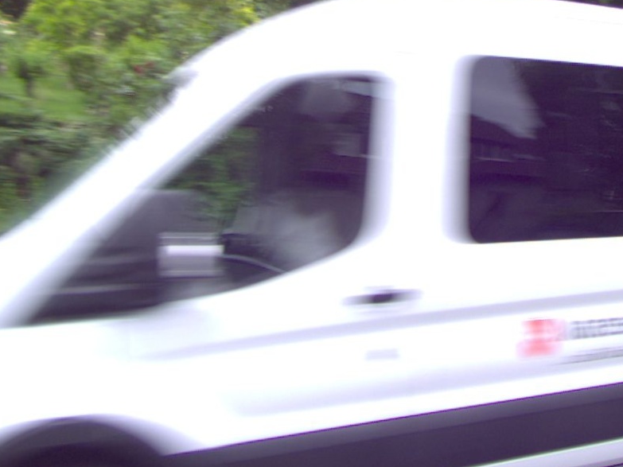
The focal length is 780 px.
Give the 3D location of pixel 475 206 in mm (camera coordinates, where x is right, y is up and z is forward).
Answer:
(650, 102, 3053)

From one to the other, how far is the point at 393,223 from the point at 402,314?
335 millimetres

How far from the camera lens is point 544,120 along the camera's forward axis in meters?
3.26

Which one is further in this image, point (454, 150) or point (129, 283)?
point (454, 150)

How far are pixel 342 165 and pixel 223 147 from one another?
0.51 m

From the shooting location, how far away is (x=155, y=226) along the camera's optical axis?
8.58ft

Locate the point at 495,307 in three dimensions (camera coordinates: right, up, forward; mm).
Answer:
(740, -289, 3101)

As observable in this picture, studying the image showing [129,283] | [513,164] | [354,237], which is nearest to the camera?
[129,283]

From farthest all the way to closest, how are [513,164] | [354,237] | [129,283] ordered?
[513,164] > [354,237] > [129,283]

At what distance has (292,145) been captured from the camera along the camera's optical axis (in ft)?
9.49

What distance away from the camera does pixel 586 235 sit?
324cm

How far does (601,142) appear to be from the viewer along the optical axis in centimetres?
328

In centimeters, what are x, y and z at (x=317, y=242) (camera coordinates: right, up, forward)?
(2, -3, 287)

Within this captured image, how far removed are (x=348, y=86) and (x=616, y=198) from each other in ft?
4.19

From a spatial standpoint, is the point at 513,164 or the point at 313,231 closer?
the point at 313,231

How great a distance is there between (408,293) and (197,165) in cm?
90

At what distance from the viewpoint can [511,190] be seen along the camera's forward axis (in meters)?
3.13

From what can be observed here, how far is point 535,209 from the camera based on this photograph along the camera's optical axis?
3.16 m

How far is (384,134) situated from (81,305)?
1202 mm

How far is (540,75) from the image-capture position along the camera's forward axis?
326cm

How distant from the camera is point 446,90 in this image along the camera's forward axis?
305 cm

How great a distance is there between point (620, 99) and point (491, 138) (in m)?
0.69
